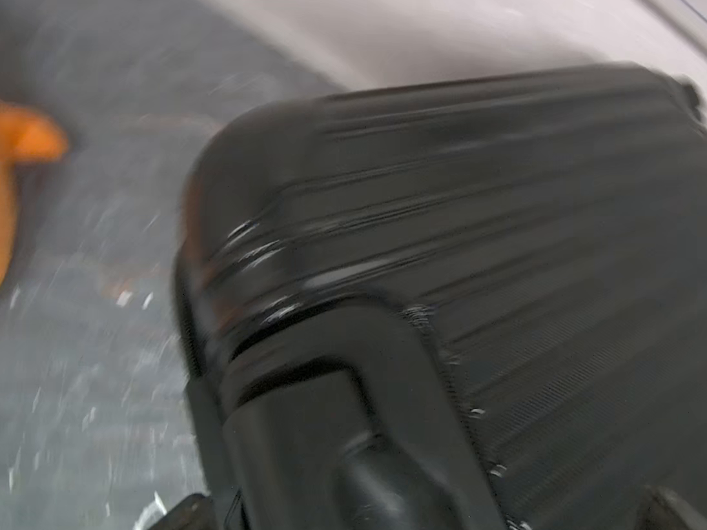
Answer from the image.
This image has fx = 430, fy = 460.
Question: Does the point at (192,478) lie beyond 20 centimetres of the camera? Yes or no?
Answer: Yes

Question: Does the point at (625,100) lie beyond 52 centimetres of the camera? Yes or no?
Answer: No

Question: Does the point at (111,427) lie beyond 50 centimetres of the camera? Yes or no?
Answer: No

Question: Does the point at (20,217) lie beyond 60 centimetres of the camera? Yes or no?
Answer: No

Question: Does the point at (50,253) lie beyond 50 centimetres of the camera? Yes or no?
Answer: No

